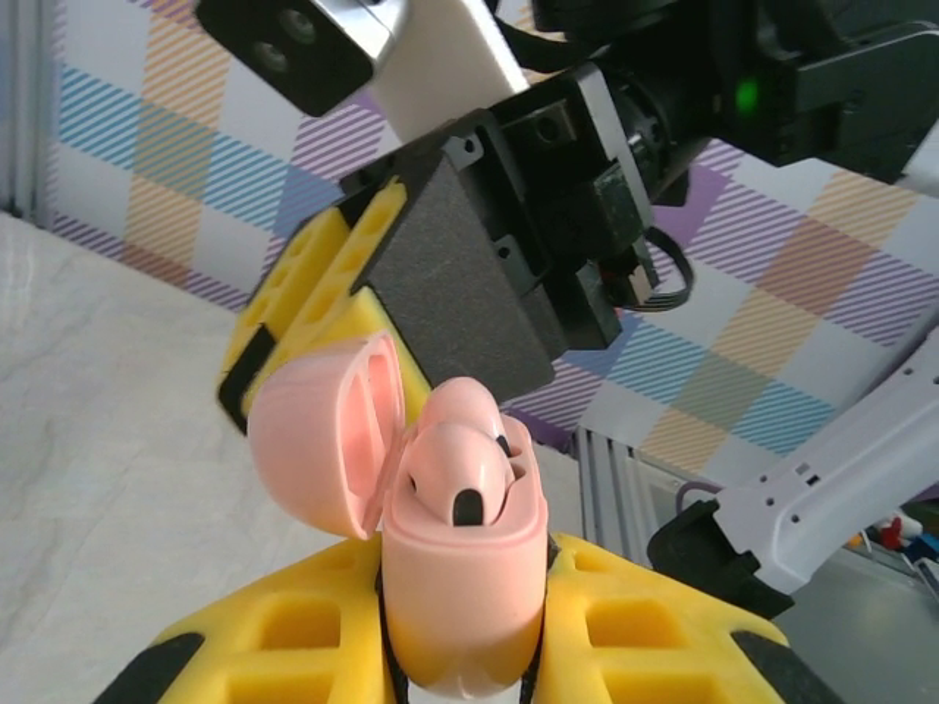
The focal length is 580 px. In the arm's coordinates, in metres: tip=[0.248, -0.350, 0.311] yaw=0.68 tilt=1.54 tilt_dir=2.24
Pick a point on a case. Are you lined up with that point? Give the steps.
Case: pixel (462, 580)
Spot straight below the gripper: (466, 571)
Error right in the image ≈ -0.010 m
Error up in the image ≈ -0.023 m
Image right, in the arm's axes = (cos(yaw), sin(yaw)) = (cos(0.68), sin(0.68)) = (0.778, 0.629)
Image up, in the arm's axes = (-sin(yaw), cos(yaw)) = (-0.629, 0.778)
Move = error right × image right + error up × image up = -0.010 × (0.778, 0.629) + (-0.023) × (-0.629, 0.778) = (0.007, -0.024) m
Target = tip + move = (0.248, -0.350) + (0.007, -0.024) = (0.255, -0.374) m
Distance to move = √(0.007² + (-0.024)²) = 0.025 m
Lined up (within 0.02 m)? 0.025 ≥ 0.02, so no
